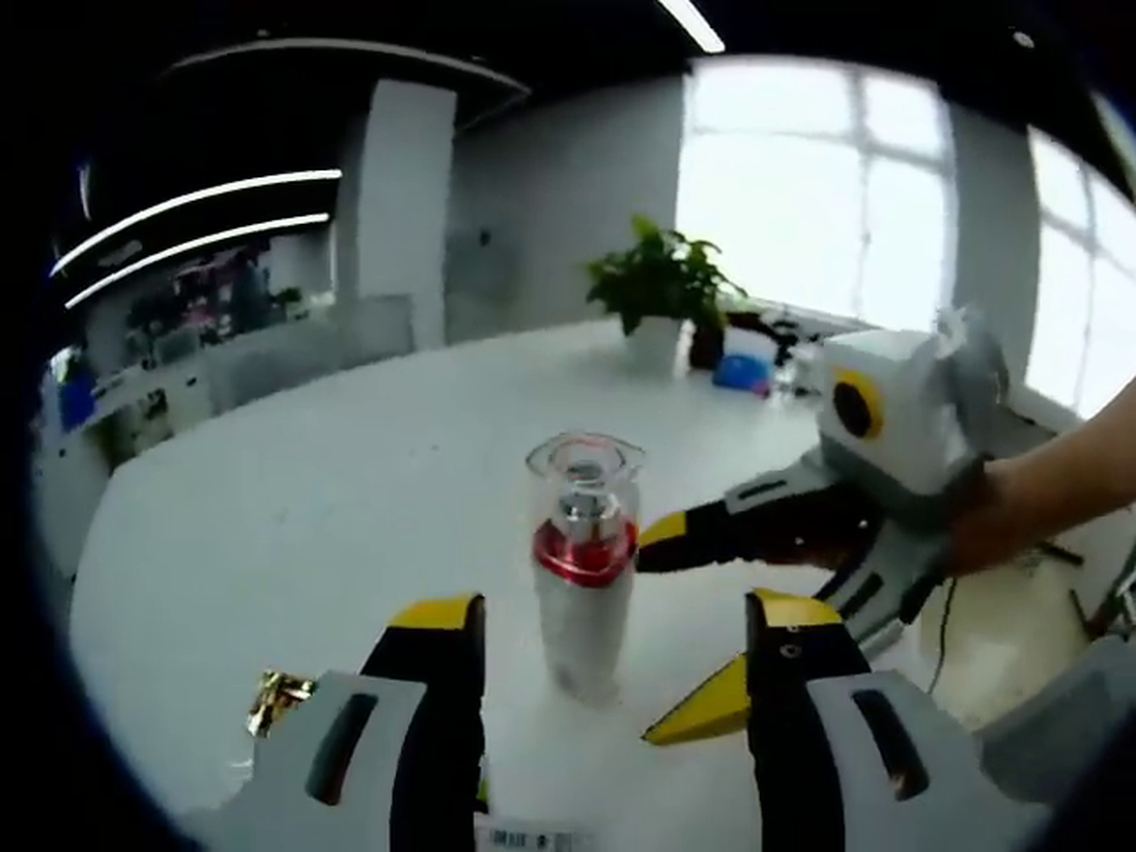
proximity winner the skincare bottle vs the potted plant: The skincare bottle.
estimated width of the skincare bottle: 4 centimetres.
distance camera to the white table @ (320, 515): 32 centimetres.
